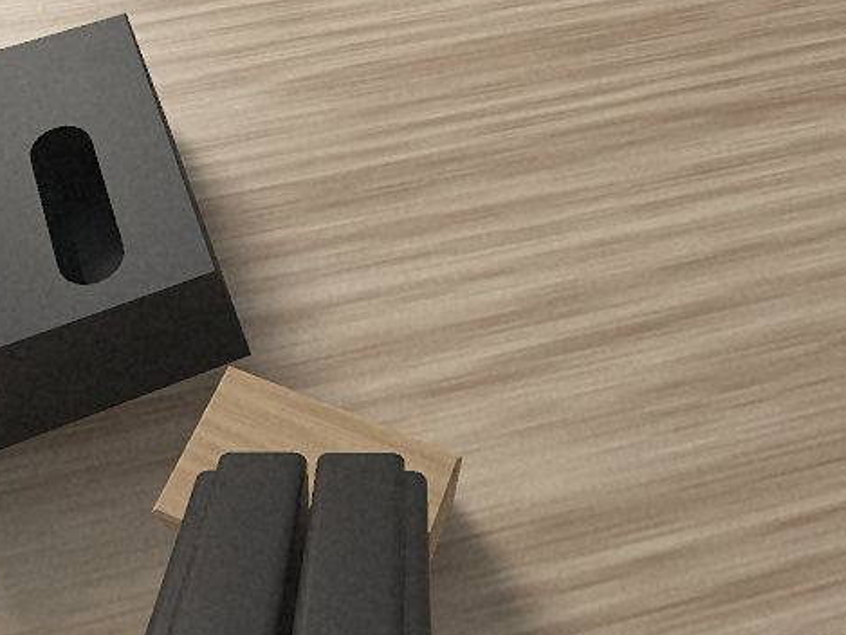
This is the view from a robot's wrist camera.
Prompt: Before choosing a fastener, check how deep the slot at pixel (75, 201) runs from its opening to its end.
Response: Roughly 2 cm.

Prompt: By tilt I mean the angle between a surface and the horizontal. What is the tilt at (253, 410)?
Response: Roughly 0 deg.

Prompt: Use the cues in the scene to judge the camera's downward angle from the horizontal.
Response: Roughly 65 deg.

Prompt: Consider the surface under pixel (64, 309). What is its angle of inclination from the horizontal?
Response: Roughly 0 deg.

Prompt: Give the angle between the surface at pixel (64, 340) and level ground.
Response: Roughly 90 deg.

